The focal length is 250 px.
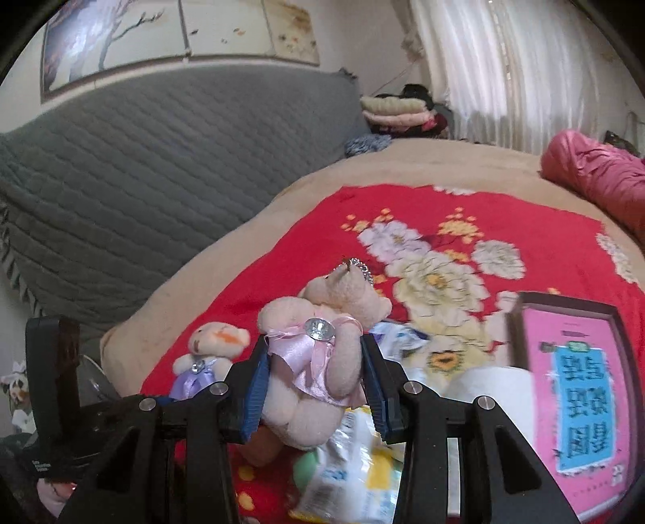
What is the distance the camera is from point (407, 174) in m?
0.79

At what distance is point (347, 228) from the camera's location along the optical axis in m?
0.53

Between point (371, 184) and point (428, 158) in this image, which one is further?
point (428, 158)

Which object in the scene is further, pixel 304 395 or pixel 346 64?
pixel 346 64

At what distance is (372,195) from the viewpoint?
2.078ft

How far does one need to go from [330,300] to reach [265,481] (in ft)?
0.66

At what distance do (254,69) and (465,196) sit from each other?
2.972ft

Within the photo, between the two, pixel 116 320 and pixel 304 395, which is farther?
pixel 116 320

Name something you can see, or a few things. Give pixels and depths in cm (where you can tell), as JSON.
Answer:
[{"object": "pink bear", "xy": [319, 355], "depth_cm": 10.6}, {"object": "pink box", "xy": [581, 387]}]

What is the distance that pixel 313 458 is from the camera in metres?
0.17

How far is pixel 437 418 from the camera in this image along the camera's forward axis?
0.196 ft

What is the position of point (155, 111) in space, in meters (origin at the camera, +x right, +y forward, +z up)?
(-0.432, 0.443, 0.438)

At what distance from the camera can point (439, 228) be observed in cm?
47.4

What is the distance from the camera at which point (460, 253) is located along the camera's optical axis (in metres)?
0.40

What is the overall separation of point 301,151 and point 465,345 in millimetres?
980

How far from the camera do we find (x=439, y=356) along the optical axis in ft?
0.82

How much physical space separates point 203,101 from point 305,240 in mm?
567

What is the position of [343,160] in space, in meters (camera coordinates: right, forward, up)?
(0.126, 1.156, 0.581)
